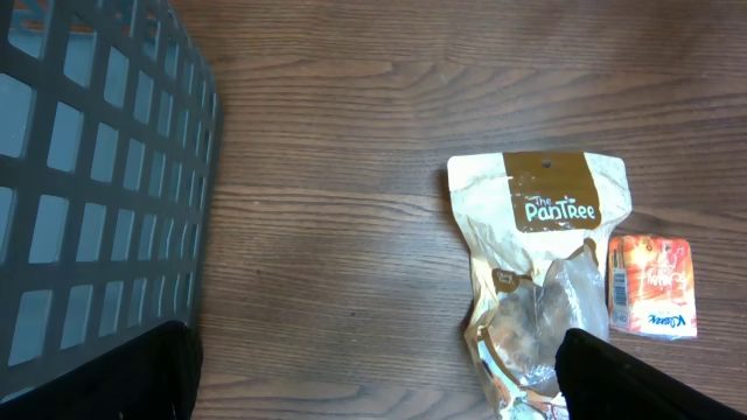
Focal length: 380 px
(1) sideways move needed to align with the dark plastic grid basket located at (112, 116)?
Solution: left: 4.8 inches
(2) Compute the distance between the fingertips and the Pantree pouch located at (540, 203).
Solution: 8.9 inches
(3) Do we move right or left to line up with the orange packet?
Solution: right
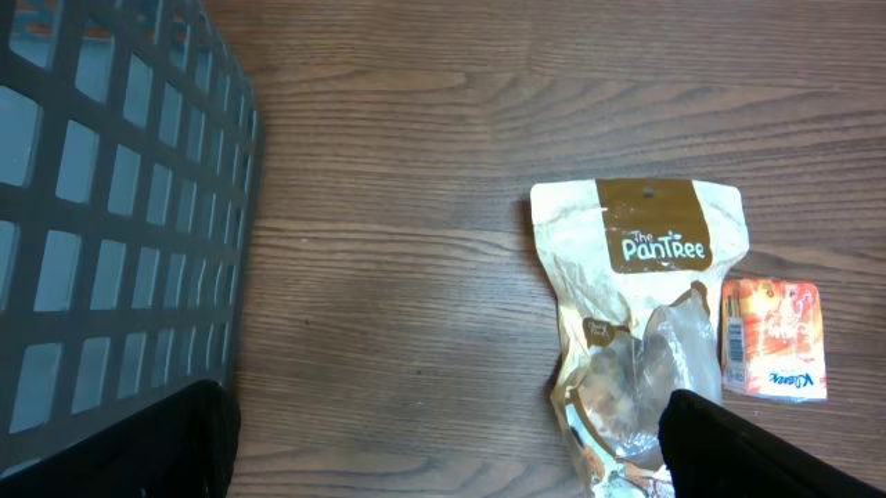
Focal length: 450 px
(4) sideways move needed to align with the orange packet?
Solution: right: 8.4 inches
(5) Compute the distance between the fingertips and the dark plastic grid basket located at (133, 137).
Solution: 6.5 inches
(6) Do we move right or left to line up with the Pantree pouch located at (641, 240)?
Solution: right
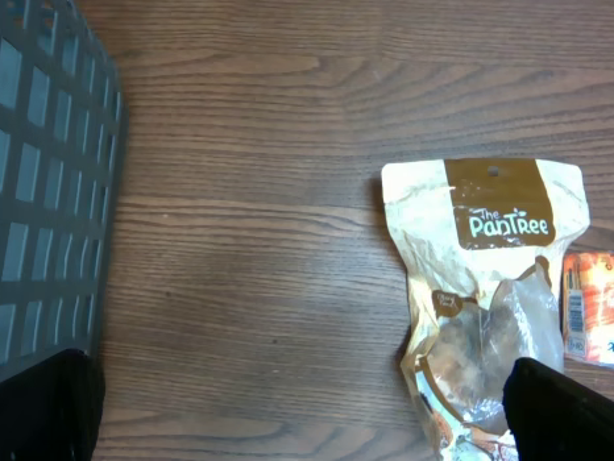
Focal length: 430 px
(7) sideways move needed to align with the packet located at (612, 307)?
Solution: right: 8.4 inches
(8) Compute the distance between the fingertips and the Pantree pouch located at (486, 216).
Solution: 8.9 inches
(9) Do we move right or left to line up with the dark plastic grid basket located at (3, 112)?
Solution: left
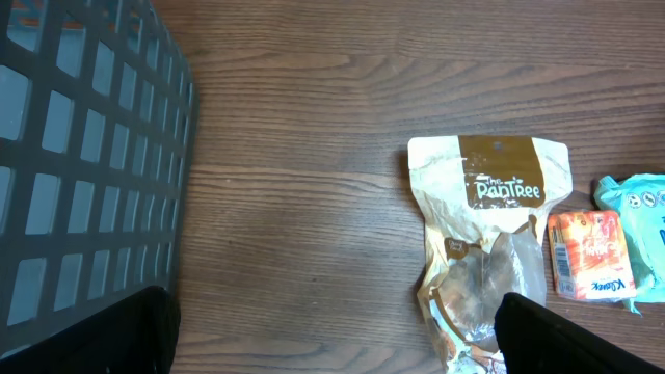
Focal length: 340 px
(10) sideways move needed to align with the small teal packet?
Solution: right: 10.6 inches
